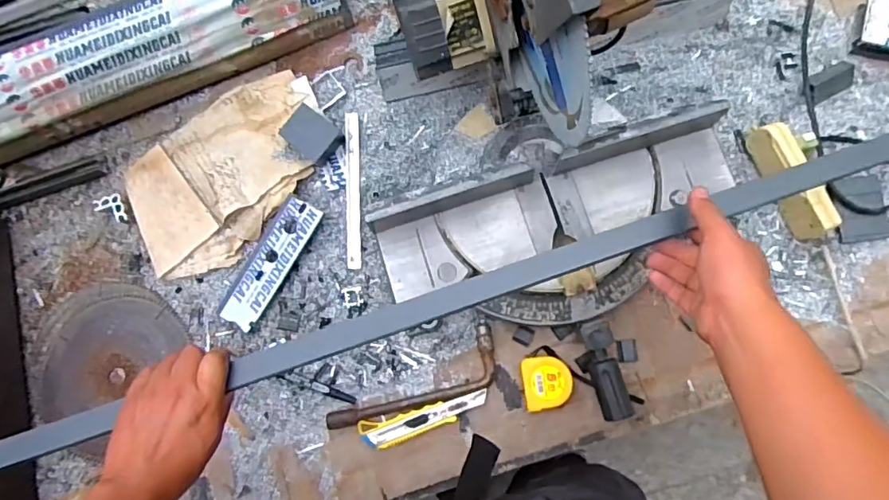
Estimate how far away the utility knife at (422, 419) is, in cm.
74.9
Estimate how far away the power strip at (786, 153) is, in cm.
74.9
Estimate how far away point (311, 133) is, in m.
0.798
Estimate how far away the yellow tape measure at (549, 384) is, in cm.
73.5
